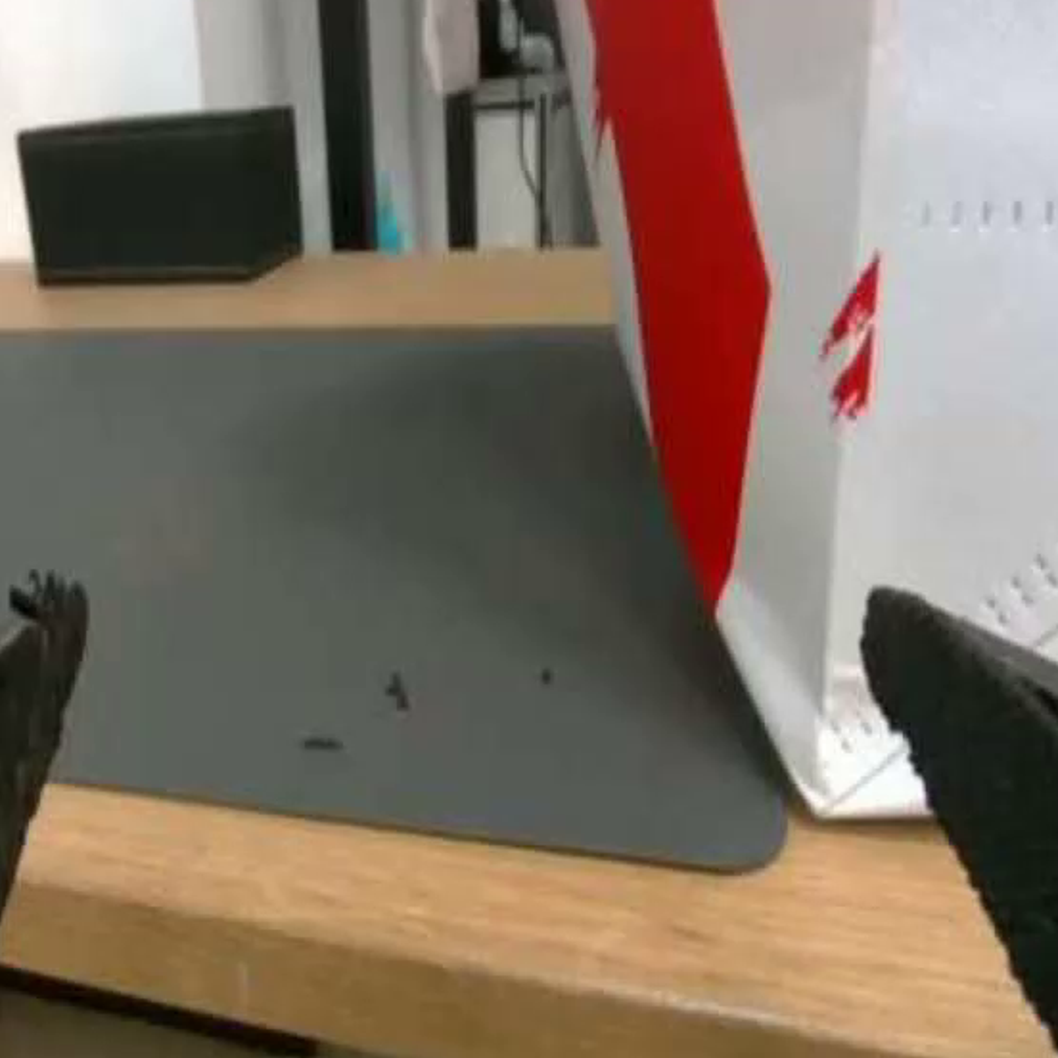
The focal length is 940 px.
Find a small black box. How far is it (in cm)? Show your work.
Location: (188, 196)
Edges: (27, 212), (298, 190)
Span in pixels = sqrt((298 - 27)**2 + (212 - 190)**2) = 272 px
Physical span ~ 23.0 cm
Distance from the camera = focal length * physical span / span in pixels = 940 * 23.0 / 272 = 79.5 cm
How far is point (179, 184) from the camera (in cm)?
74.6
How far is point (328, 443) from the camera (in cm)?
45.1
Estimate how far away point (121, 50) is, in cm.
85.8
